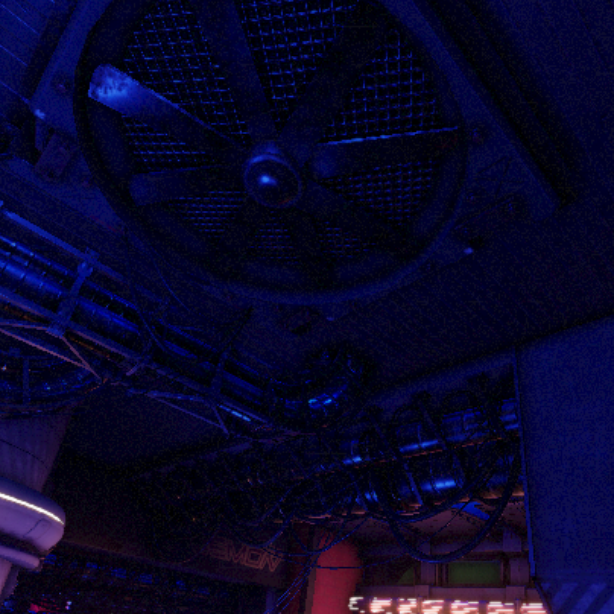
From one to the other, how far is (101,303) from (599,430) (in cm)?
852

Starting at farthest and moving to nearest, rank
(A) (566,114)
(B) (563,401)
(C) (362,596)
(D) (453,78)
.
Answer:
1. (C) (362,596)
2. (B) (563,401)
3. (A) (566,114)
4. (D) (453,78)

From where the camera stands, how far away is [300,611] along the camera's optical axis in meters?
23.2

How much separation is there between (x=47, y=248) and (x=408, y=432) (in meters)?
9.11

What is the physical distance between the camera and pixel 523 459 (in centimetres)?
859

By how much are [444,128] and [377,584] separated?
88.9ft

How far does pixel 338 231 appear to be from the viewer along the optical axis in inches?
294

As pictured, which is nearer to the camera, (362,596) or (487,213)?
(487,213)

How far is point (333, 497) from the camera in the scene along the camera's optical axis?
14713 mm

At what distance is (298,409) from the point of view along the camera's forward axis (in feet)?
30.5

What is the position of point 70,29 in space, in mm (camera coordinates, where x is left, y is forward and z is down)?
(2256, 5173, -2602)

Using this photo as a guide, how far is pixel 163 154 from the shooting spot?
6.86 meters

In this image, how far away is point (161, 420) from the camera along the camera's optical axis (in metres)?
16.2

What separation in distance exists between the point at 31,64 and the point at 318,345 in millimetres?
7206

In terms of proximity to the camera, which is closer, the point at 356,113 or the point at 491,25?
the point at 491,25

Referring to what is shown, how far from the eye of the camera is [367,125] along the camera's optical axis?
6.07 meters

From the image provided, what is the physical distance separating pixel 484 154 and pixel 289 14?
2436 millimetres

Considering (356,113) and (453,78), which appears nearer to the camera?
(453,78)

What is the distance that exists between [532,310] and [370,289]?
3659 mm

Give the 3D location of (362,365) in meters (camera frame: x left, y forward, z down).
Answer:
(-1.31, 11.22, 1.42)

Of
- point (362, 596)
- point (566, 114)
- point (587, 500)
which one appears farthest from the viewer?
point (362, 596)

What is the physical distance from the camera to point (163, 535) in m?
21.9

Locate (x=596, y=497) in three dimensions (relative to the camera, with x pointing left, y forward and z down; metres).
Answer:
(-4.72, 7.42, 3.11)
